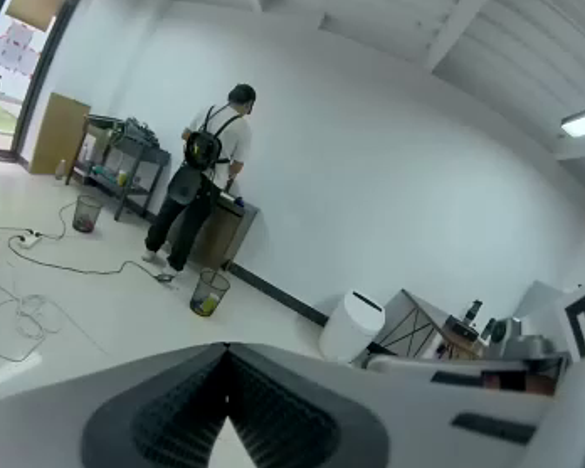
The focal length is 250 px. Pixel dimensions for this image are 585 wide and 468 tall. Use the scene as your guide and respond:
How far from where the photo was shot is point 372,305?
2.28 m

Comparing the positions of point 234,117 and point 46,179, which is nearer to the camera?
point 234,117

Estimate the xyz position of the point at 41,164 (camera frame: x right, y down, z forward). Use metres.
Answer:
(-2.763, -0.783, 1.895)

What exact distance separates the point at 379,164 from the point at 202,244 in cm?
176.1

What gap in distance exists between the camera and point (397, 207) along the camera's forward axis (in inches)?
94.01

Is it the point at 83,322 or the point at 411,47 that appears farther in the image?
the point at 411,47

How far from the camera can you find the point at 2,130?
4.900 ft

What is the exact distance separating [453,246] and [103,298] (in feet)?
9.50

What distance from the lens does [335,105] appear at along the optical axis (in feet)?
7.58

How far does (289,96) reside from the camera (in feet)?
7.64

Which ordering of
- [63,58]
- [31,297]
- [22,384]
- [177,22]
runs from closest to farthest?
[22,384] → [31,297] → [63,58] → [177,22]

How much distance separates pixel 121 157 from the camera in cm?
239.2

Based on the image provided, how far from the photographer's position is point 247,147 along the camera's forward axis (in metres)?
1.75

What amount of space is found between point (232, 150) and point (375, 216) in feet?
4.74

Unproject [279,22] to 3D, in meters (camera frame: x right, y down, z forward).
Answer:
(-0.008, -2.204, 2.223)

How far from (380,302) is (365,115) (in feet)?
5.77

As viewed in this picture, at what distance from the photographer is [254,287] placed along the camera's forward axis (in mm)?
2579

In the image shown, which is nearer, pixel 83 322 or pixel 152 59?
pixel 83 322

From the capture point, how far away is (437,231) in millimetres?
2384

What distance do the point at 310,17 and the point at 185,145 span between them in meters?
1.99

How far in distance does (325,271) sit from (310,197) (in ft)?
2.37

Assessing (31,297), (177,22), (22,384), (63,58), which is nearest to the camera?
(22,384)

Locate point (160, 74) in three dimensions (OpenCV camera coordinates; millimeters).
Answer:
(-1454, -1893, 2381)
